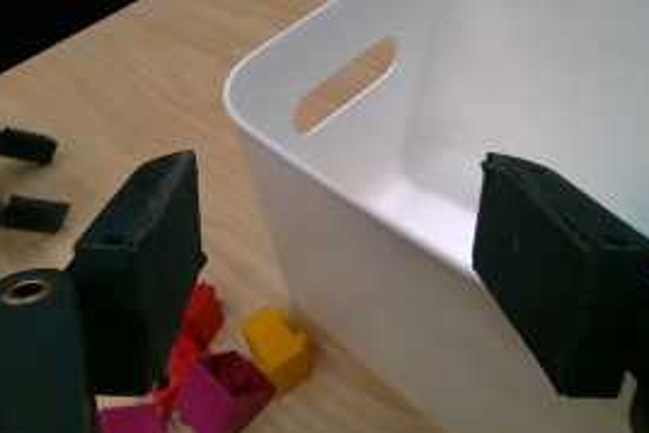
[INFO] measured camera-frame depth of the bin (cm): 27.3
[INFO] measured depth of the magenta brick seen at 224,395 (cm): 24.2
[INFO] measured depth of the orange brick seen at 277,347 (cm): 25.5
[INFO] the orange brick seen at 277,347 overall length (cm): 4.2
